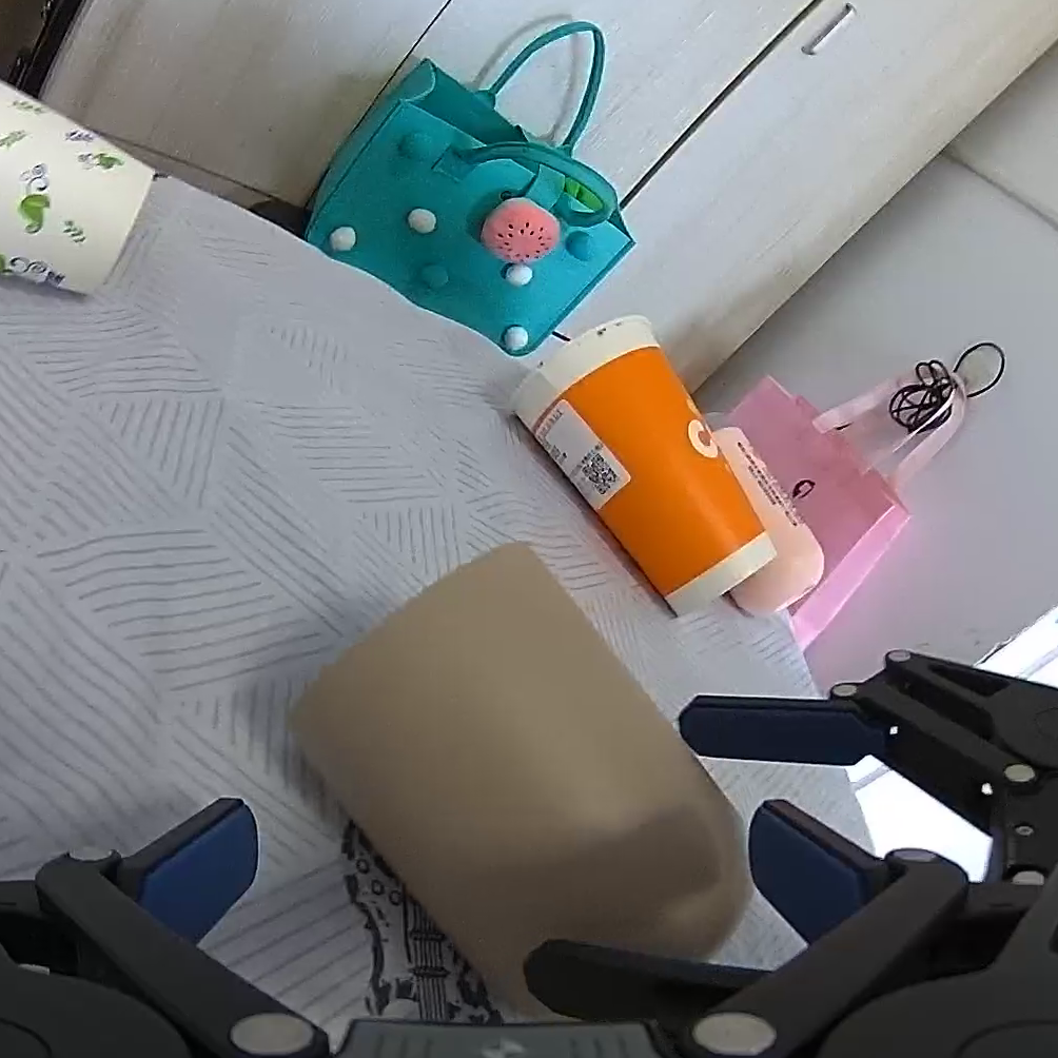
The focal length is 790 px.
The teal bag at pixel [485, 221] is the target. Which way does the pink bag at pixel [847, 459] have to move in the image to reach it, right or left? Return JSON. Answer: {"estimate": "left"}
Measured from the camera, is the orange cup closer or farther than the teal bag at pixel [485, 221]? Return JSON. Answer: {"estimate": "closer"}
Taking the orange cup as the reference, is the pink bag at pixel [847, 459] closer or farther from the camera's point of view? Return JSON. Answer: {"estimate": "farther"}
Relative to the photo, should the teal bag at pixel [485, 221] be pushed down or up so it arrives at the orange cup? Return JSON. Answer: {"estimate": "down"}
Compared to the pink bag at pixel [847, 459], which way vertically is the teal bag at pixel [485, 221] in the image, down or up? Return JSON. Answer: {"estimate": "up"}
Is the orange cup narrow enough relative to a 2.9 centimetres gripper opening? Return JSON. Answer: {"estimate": false}
Moving the pink bag at pixel [847, 459] toward the orange cup: is that a move to the left or to the right in this view? Return JSON. Answer: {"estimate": "left"}
